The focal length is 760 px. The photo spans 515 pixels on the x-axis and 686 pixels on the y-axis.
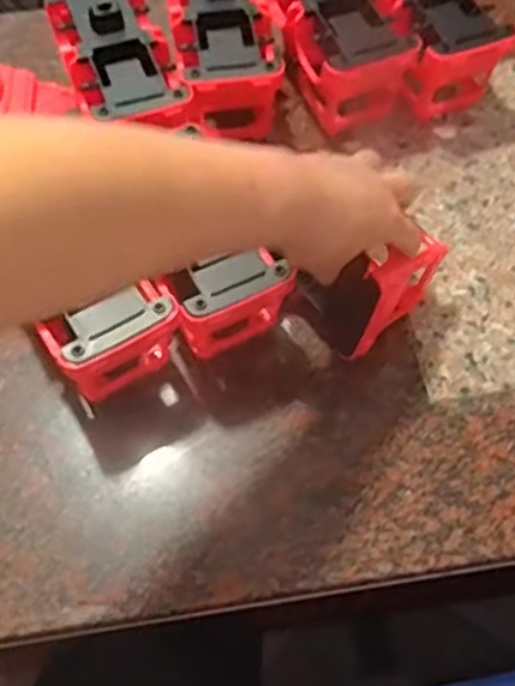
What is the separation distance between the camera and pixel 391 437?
0.525 meters

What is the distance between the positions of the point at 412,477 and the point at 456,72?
32.4cm

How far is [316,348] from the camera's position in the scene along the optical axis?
562 mm

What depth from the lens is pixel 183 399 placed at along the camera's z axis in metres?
0.547

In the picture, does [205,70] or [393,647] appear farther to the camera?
[393,647]

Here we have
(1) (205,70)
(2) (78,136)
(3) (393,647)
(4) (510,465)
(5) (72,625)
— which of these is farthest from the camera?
(3) (393,647)

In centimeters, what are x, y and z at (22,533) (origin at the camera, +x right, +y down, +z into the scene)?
(-15.3, 12.4, 49.1)

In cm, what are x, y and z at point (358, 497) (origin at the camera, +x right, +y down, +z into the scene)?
(6.7, 10.3, 50.1)

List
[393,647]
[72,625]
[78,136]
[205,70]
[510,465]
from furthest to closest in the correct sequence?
[393,647], [205,70], [510,465], [72,625], [78,136]

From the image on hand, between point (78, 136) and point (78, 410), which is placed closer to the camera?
point (78, 136)

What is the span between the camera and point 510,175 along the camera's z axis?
0.645 m

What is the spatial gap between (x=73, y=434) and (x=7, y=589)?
10.9 centimetres

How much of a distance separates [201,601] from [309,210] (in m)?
0.250

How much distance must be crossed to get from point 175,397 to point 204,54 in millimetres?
270

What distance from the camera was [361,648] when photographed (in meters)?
1.077

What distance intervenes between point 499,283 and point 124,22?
1.167 feet

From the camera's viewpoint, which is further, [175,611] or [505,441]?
[505,441]

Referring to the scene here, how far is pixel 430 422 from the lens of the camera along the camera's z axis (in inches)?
20.85

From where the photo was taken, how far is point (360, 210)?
1.390ft

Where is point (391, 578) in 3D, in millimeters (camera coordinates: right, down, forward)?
(85, 149, 477)

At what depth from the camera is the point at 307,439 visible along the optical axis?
0.523 meters

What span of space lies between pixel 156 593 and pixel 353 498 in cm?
14.1

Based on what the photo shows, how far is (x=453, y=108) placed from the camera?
67.7 centimetres
